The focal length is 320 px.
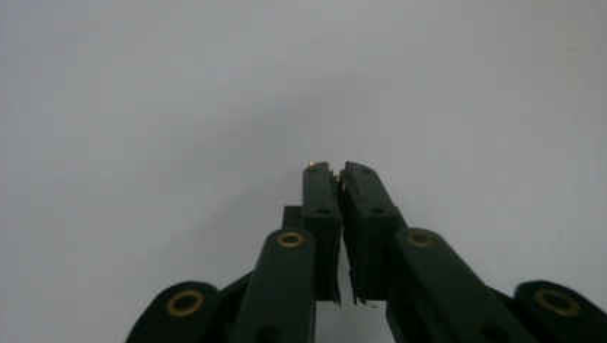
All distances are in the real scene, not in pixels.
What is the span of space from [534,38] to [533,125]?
0.062 meters

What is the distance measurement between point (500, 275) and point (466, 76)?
99 millimetres

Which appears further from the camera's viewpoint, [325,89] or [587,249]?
[325,89]

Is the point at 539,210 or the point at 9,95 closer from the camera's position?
the point at 539,210

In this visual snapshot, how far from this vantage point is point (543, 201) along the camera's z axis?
0.127m

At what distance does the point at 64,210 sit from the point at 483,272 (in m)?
0.177

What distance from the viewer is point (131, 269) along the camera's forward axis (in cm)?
12.6

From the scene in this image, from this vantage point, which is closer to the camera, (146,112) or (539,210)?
(539,210)

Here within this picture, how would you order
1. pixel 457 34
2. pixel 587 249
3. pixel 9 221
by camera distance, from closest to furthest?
pixel 587 249 < pixel 9 221 < pixel 457 34

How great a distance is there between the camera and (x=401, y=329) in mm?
68

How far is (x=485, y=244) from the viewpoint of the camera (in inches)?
4.74

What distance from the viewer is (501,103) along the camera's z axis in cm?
15.1

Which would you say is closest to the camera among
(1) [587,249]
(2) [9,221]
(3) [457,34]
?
(1) [587,249]

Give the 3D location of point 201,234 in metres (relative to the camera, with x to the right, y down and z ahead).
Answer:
(-0.042, 0.026, 0.131)

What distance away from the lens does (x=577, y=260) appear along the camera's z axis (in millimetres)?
115

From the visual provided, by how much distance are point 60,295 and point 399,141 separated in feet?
0.507

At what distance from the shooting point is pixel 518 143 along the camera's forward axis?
141mm

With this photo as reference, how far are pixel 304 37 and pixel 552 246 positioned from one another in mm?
157

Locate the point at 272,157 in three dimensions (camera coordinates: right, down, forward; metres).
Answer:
(-0.014, -0.006, 0.146)

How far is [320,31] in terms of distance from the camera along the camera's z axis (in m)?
0.186

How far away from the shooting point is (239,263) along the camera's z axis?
12.4 cm

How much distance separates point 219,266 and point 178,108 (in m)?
0.088

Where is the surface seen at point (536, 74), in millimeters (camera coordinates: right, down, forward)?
(118, -49, 159)
